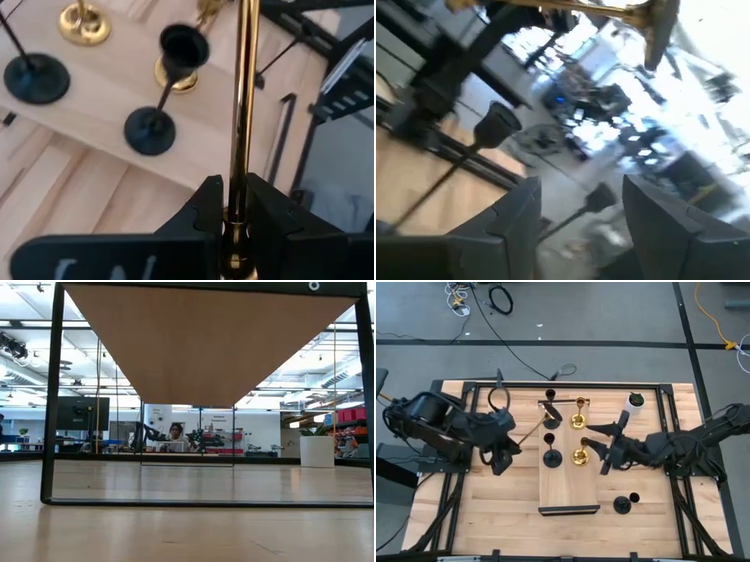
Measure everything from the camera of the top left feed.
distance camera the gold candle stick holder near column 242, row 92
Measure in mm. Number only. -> 83
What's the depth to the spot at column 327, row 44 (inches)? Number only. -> 26.8
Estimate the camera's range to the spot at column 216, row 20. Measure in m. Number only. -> 0.610
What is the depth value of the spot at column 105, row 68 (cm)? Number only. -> 36.3
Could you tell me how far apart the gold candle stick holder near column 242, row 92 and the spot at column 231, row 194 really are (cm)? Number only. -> 3.6
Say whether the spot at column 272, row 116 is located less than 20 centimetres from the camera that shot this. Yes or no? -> No.
